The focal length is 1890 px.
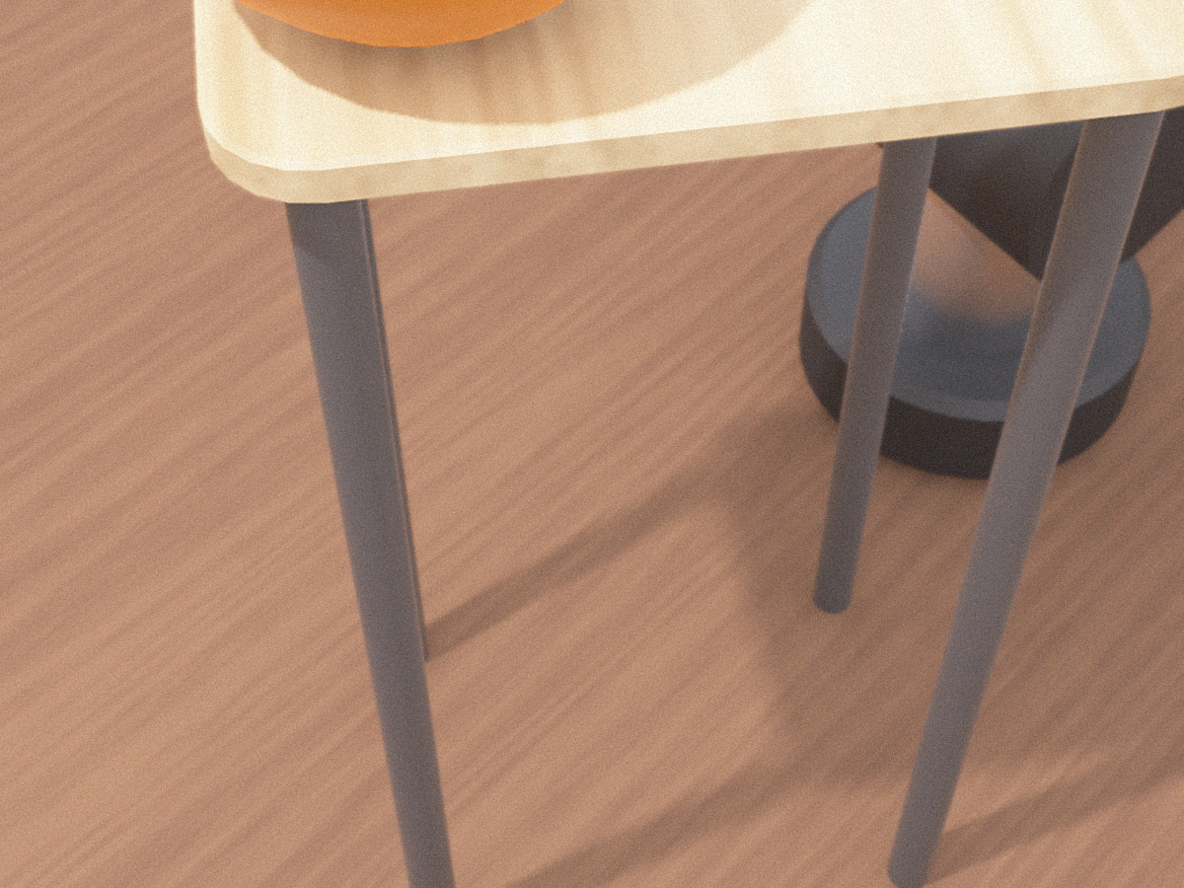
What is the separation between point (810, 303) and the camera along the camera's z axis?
555 millimetres

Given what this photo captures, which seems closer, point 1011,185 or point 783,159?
point 1011,185

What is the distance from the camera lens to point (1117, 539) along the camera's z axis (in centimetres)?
54.1

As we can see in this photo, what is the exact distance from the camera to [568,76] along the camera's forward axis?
0.853 feet

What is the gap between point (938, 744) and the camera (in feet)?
1.37

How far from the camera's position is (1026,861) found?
47.9 cm

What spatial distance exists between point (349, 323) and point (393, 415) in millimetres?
153

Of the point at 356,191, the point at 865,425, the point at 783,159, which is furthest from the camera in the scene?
the point at 783,159

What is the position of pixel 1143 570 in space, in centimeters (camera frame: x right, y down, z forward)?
(15.5, 3.6, 53.4)

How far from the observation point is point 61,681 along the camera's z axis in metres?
0.51

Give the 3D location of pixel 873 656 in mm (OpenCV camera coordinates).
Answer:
(77, 58, 517)

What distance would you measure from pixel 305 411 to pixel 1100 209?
12.93 inches

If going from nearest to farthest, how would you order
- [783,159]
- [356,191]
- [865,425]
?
[356,191]
[865,425]
[783,159]

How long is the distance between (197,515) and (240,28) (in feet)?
0.98

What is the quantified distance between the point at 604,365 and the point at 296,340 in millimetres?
96

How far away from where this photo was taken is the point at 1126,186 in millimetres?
284

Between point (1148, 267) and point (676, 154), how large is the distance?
0.39m

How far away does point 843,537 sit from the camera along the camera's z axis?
1.630ft

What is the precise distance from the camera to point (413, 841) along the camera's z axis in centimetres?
41.4

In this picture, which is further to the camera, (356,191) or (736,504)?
(736,504)

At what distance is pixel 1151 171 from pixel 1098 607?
0.12 m

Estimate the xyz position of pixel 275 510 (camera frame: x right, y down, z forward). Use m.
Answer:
(-0.092, 0.019, 0.548)

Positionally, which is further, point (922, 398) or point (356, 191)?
point (922, 398)
